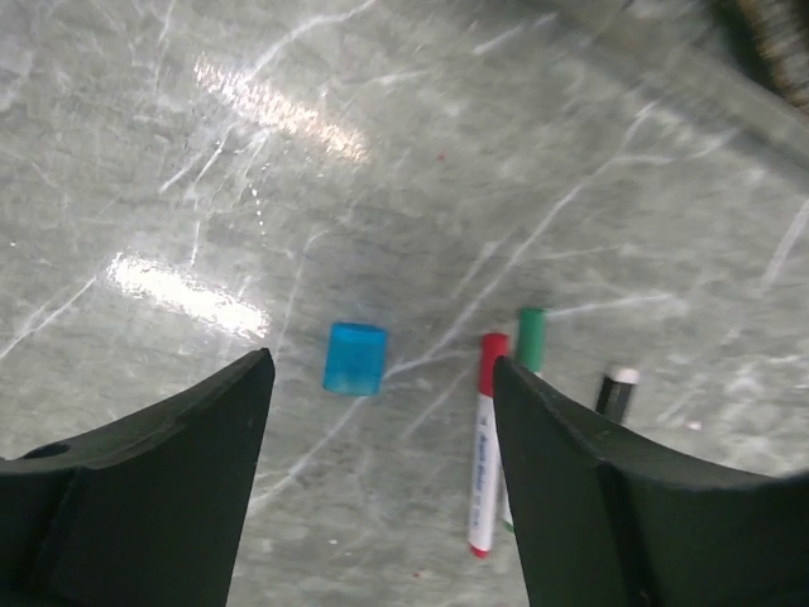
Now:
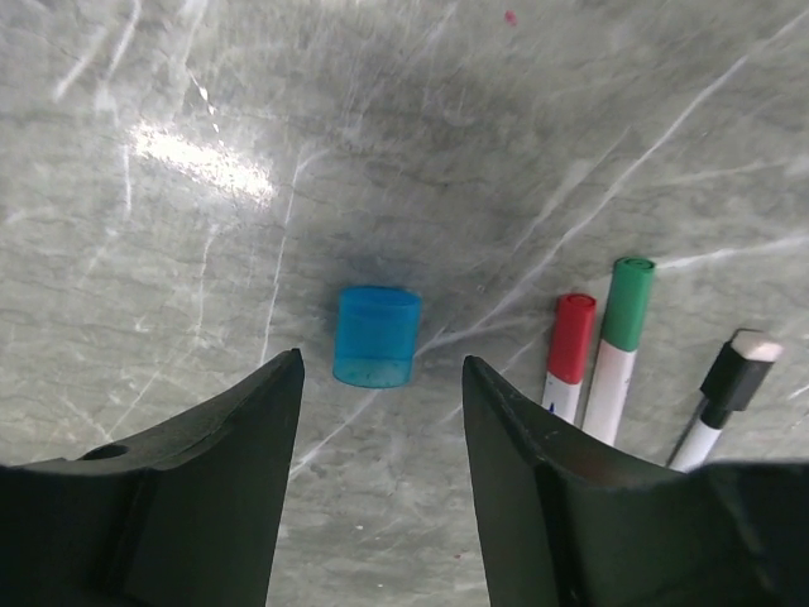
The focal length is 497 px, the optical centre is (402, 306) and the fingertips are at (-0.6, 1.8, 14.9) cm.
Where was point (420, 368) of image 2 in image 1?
[385, 389]
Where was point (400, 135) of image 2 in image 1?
[375, 222]
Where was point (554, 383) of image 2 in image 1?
[485, 402]
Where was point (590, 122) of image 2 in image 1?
[494, 218]
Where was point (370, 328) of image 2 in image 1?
[352, 348]
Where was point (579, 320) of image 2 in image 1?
[498, 352]
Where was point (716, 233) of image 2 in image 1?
[583, 292]
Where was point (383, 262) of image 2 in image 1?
[361, 306]
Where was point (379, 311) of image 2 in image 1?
[359, 336]
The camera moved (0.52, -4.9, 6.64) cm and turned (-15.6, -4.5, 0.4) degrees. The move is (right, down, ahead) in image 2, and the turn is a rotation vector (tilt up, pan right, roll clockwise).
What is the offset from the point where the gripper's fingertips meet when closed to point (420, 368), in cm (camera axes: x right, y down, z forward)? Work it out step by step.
Match in image 1: (385, 389)
Lens distortion: small
Without the rotation = (385, 389) rotated by (15.6, 4.5, -0.4) degrees = (424, 253)
Shift in y = 253 - 368 = -115 px
Pixels from centre = 253 - 306 = -53 px
Depth = (focal length * move down - pixels from centre * move ahead) / shift = (497 * (-4.9) - (-53) * 6.64) / (-115) = (-2435.3 - (-351.92)) / (-115) = -2083.38 / (-115) = 18.1 cm
Right of the camera = (x - centre x) * depth / focal length = (420 - 402) * 18.1 / 497 = 0.7 cm
Down from the camera = (y - centre y) * depth / focal length = (368 - 306) * 18.1 / 497 = 2.3 cm
Offset = (right, down, depth) - fingertips = (0.7, 2.3, 18.1) - (-0.6, 1.8, 14.9) = (1.3, 0.5, 3.2) cm
Between the fingers? no
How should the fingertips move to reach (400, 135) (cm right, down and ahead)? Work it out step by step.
Match in image 1: (375, 222)
Lens distortion: small
Without the rotation = (375, 222) rotated by (15.6, 4.5, -0.4) degrees = (413, 72)
Shift in y = 72 - 135 = -63 px
Pixels from centre = 72 - 306 = -234 px
Depth = (focal length * move down - pixels from centre * move ahead) / shift = (497 * (-4.9) - (-234) * 6.64) / (-63) = (-2435.3 - (-1553.76)) / (-63) = -881.54 / (-63) = 14.0 cm
Right of the camera = (x - centre x) * depth / focal length = (400 - 402) * 14.0 / 497 = -0.1 cm
Down from the camera = (y - centre y) * depth / focal length = (135 - 306) * 14.0 / 497 = -4.8 cm
Offset = (right, down, depth) - fingertips = (-0.1, -4.8, 14.0) - (-0.6, 1.8, 14.9) = (0.5, -6.6, -0.9) cm
Between the fingers? no
